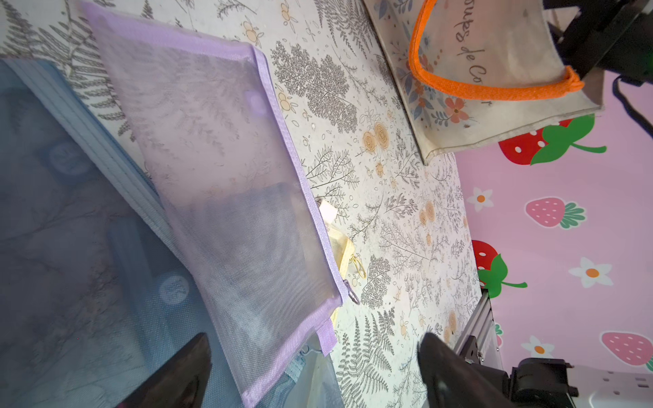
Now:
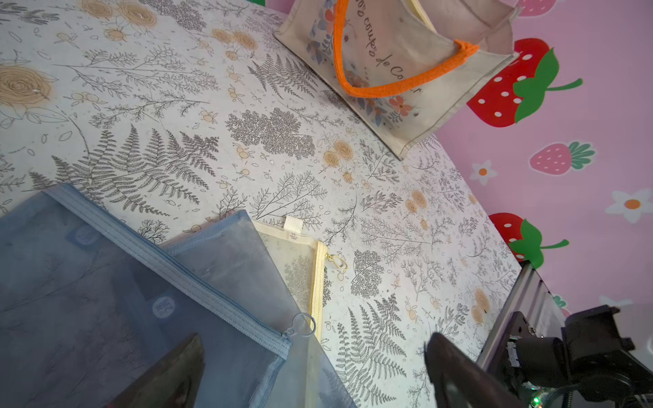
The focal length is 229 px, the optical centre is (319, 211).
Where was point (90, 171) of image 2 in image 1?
[69, 52]
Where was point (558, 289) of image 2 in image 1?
[501, 320]
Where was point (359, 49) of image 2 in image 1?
[445, 24]
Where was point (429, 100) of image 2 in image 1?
[489, 118]
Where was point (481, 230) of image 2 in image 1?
[464, 254]
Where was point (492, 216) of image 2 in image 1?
[473, 242]
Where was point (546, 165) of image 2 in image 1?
[538, 213]
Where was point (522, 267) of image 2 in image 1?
[482, 295]
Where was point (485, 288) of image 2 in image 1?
[456, 311]
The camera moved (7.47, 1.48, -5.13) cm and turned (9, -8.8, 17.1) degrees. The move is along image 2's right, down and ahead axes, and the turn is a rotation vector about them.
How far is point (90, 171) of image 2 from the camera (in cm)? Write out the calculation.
Match in image 1: (69, 52)
Lens distortion: small, but non-square pixels can throw off triangulation
Estimated depth ~ 20.0 cm
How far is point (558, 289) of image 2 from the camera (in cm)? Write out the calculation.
Match in image 1: (501, 320)
Lens distortion: small, but non-square pixels can throw off triangulation
Estimated depth ~ 52.6 cm
